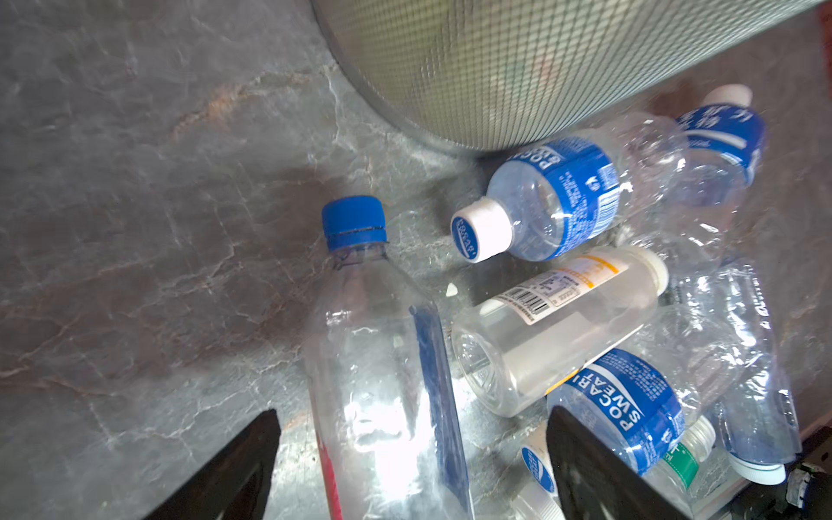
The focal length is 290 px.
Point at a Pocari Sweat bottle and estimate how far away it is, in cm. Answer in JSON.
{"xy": [593, 176], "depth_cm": 16.0}
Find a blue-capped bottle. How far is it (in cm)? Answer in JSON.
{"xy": [408, 450], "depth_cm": 12.3}
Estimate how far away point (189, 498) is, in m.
0.062
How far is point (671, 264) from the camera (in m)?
0.216
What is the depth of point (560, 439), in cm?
8.6
